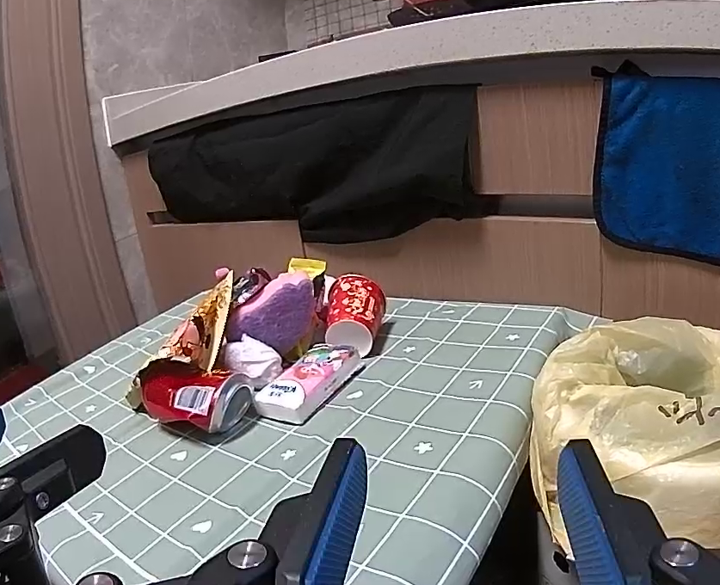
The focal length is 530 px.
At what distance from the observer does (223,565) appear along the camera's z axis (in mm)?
78

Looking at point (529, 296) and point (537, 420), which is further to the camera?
point (529, 296)

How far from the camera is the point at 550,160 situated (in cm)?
53.4

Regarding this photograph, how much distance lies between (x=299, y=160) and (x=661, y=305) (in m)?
0.496

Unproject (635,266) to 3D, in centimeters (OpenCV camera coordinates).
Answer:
(29.4, -3.1, 51.6)

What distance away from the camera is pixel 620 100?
45.8cm

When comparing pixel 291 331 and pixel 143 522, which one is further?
pixel 291 331

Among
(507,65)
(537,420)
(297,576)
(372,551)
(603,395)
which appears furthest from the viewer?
(507,65)

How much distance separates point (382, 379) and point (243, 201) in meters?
0.442

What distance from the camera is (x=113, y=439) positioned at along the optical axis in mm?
464

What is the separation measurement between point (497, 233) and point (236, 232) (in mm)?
459

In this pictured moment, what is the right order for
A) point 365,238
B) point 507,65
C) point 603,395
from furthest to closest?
point 365,238 > point 507,65 > point 603,395

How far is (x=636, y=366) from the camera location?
1.259 ft

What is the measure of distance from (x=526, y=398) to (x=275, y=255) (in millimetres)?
518

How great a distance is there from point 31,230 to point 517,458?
98.0 cm

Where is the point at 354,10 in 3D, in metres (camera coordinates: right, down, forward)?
(-0.041, -0.715, 1.219)

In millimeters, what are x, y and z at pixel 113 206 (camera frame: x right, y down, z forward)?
(-526, -182, 1025)

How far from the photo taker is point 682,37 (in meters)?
0.384

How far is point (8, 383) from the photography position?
4.598 ft

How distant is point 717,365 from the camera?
373 mm

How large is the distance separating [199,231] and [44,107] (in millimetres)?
434

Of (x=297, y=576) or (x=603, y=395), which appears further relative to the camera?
(x=603, y=395)

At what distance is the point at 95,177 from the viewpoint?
38.66 inches
